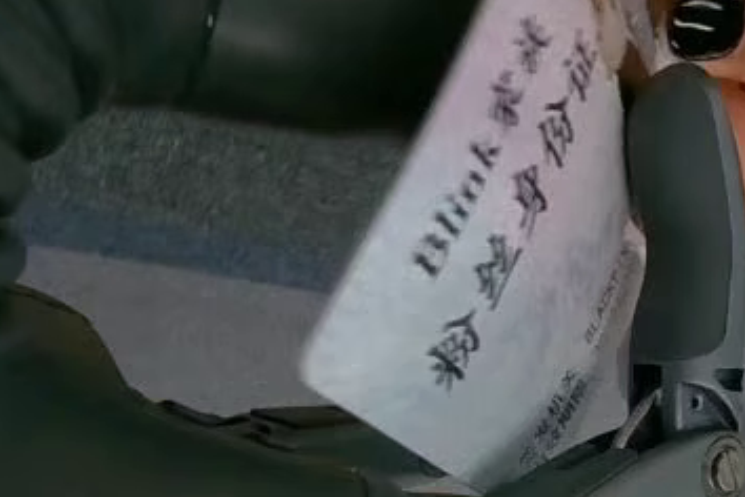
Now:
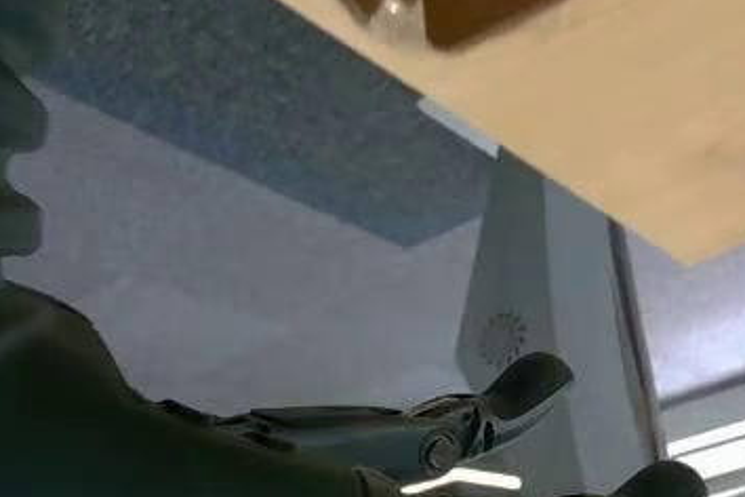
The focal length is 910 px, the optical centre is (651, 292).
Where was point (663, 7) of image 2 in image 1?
out of view
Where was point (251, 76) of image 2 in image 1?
[361, 202]
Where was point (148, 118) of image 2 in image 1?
[291, 276]
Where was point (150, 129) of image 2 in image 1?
[297, 287]
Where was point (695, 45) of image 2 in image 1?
out of view
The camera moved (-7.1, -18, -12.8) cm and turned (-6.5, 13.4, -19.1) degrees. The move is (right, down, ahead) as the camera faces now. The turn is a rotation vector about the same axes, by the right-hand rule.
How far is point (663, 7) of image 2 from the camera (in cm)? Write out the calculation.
In image 1: out of view, so can't triangulate
Depth ≈ 44.9 cm
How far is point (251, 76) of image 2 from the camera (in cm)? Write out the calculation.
In image 1: (361, 202)
Lens distortion: small
Without the rotation = (361, 202) rotated by (6.5, -13.4, 19.1) degrees = (168, -59)
Parallax in y = -59 − 76 = -135 px
Pixels from centre = -59 − 292 = -351 px
Depth = (focal length × move down − pixels from centre × move ahead) ÷ parallax = (910 × (-18) − (-351) × (-12.8)) ÷ (-135) = (-16380 − 4492.8) ÷ (-135) = -20872.8 ÷ (-135) = 154.6 cm
